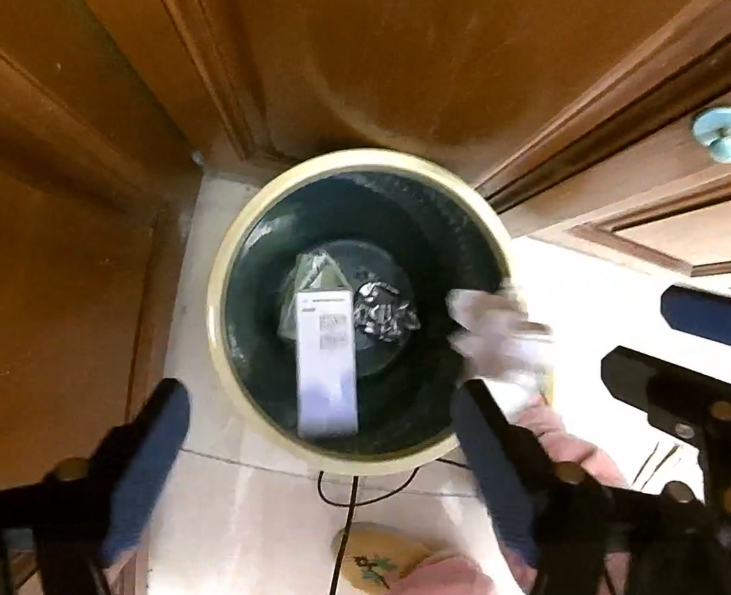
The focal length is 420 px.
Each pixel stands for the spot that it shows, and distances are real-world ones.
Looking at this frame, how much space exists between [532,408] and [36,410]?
51.6 centimetres

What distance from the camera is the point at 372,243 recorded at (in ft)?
1.630

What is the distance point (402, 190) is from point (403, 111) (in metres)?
0.101

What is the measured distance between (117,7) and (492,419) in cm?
24.6

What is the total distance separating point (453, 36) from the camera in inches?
6.63

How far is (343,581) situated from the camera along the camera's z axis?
52.3 cm

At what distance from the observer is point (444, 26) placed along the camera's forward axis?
16.2 cm

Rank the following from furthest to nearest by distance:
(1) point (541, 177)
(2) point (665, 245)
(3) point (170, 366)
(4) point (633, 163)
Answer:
1. (3) point (170, 366)
2. (2) point (665, 245)
3. (1) point (541, 177)
4. (4) point (633, 163)

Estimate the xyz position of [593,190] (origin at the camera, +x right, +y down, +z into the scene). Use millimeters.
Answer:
(169, -75, 271)

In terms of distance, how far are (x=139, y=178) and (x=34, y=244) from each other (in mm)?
141

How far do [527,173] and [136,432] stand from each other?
1.020 feet

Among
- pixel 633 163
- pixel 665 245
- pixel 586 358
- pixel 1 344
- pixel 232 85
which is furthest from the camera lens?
pixel 586 358

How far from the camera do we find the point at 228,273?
28.7 centimetres

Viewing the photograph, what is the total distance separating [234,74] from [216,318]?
0.168 metres

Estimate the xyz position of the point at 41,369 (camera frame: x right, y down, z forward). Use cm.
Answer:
(-19.9, 4.8, 20.4)

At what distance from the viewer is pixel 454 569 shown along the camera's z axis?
44.7 cm

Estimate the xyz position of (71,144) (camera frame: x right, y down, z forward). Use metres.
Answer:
(-0.171, -0.089, 0.193)

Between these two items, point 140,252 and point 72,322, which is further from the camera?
point 140,252

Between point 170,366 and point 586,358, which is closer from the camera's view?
point 170,366

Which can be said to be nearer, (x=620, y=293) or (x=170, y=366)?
(x=170, y=366)

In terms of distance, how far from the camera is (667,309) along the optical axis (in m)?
0.136

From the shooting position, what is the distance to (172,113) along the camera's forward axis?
1.006 ft

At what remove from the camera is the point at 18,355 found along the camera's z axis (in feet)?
0.582
